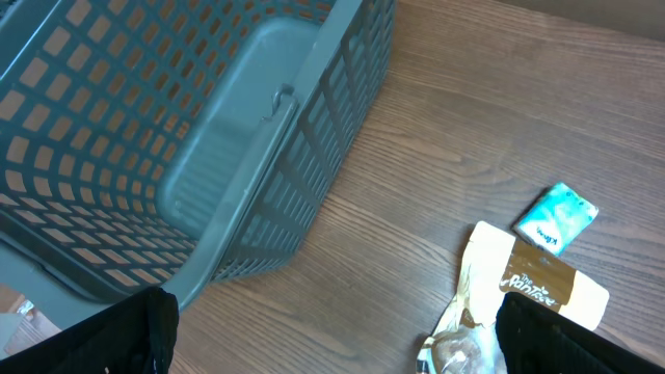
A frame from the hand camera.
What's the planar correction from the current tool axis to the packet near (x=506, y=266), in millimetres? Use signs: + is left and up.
-184, -160
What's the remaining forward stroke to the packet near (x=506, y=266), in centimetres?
21.3
